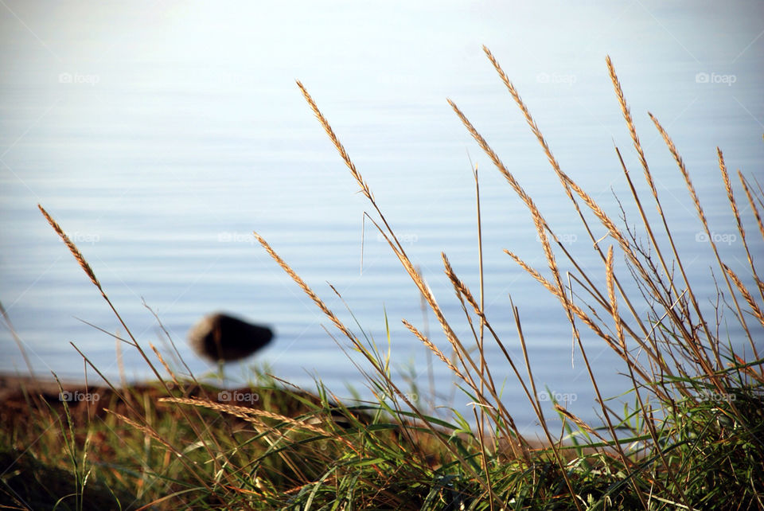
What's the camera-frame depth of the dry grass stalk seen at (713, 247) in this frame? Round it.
284cm
